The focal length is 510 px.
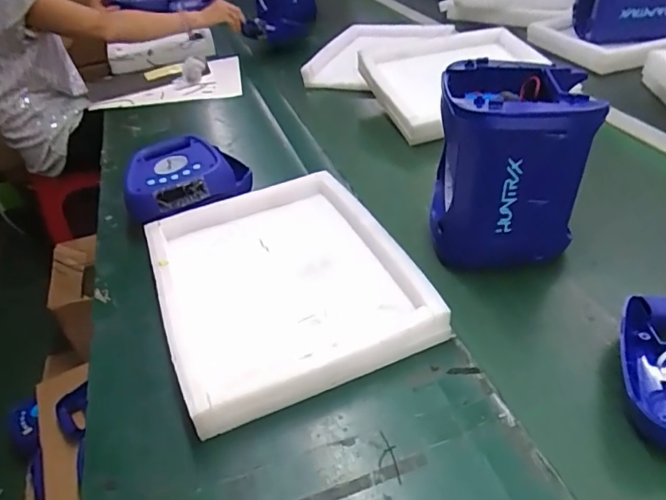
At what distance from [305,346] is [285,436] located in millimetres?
91

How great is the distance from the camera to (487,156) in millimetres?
546

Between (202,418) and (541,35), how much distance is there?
1.292 metres

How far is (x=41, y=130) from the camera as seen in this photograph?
4.625 feet

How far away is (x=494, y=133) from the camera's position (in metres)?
0.532

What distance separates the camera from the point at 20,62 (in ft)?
4.526

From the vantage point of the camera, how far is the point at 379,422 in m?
0.493

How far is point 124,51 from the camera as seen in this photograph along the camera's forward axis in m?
1.398

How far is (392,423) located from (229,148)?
68.6cm

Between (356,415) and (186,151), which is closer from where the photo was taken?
(356,415)

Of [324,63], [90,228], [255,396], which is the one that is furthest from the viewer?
[90,228]

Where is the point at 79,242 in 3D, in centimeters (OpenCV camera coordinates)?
(-77.3, -2.3, 156.6)

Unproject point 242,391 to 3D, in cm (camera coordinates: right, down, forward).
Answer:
(-8.6, 13.5, 48.4)

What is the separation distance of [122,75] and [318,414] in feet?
4.143

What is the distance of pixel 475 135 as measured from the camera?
547 mm

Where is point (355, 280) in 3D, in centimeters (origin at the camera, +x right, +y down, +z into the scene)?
(2.8, 3.8, 61.5)

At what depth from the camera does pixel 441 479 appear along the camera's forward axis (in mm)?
442

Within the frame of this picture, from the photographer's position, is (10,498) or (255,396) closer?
(255,396)

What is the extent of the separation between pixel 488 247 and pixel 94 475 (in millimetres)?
495

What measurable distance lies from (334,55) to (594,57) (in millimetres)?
646

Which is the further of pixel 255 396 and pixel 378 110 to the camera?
pixel 378 110

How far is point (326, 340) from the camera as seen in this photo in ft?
1.743

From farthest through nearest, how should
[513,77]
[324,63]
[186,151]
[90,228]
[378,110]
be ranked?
[90,228]
[324,63]
[378,110]
[186,151]
[513,77]
